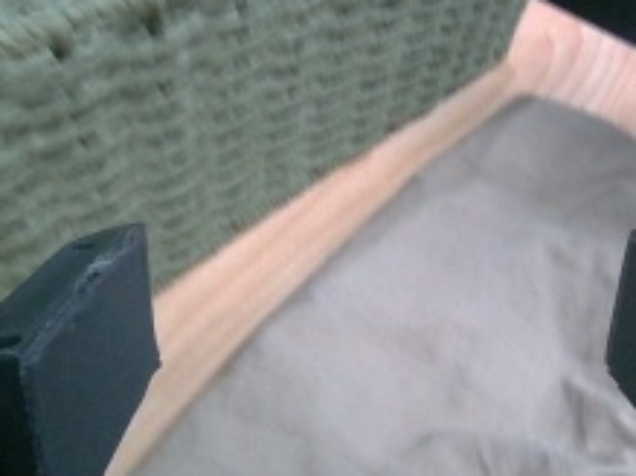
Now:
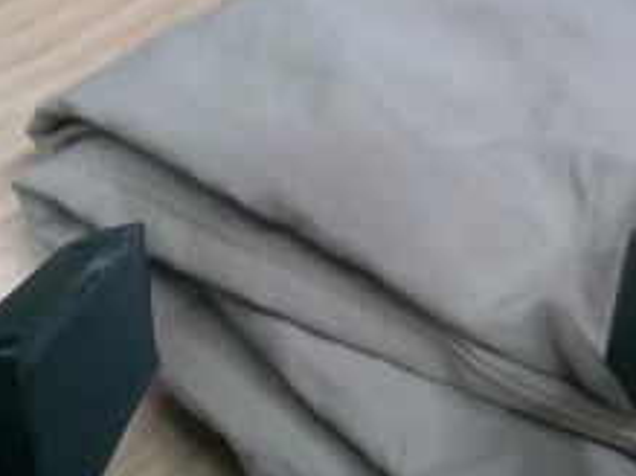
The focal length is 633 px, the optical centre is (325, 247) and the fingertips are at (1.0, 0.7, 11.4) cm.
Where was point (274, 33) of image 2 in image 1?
[271, 402]
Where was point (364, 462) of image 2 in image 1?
out of view
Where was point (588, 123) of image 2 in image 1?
[487, 400]
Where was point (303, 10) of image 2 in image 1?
[286, 376]
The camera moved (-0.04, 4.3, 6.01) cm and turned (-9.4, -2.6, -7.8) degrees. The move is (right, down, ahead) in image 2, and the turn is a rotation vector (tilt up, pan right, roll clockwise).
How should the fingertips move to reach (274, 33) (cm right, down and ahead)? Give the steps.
Match in image 1: (271, 402)
Lens distortion: small
With the camera's turn undone = (271, 402) rotated by (9.4, 2.6, 7.8) degrees = (288, 289)
Shift in y = 289 - 33 = 256 px
Pixels from centre = 289 - 247 = 42 px
Depth = (focal length * move down - pixels from centre * move ahead) / shift = (633 * 4.3 - 42 * 6.01) / 256 = (2721.9 - 252.42) / 256 = 2469.48 / 256 = 9.6 cm
Right of the camera = (x - centre x) * depth / focal length = (274 - 325) * 9.6 / 633 = -0.8 cm
Down from the camera = (y - centre y) * depth / focal length = (33 - 247) * 9.6 / 633 = -3.2 cm
From the fingertips = (right, down, depth) - fingertips = (-0.8, -3.2, 9.6) - (1.0, 0.7, 11.4) = (-1.8, -3.9, -1.8) cm
Between the fingers? no
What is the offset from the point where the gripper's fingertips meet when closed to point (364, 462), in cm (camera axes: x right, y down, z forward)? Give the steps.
Match in image 1: out of view, so can't triangulate
Depth ≈ 8.8 cm
Right of the camera = (x - centre x) * depth / focal length = (364 - 325) * 8.8 / 633 = 0.5 cm
Down from the camera = (y - centre y) * depth / focal length = (462 - 247) * 8.8 / 633 = 3.0 cm
From the fingertips = (right, down, depth) - fingertips = (0.5, 3.0, 8.8) - (1.0, 0.7, 11.4) = (-0.5, 2.3, -2.6) cm
Between the fingers? maybe
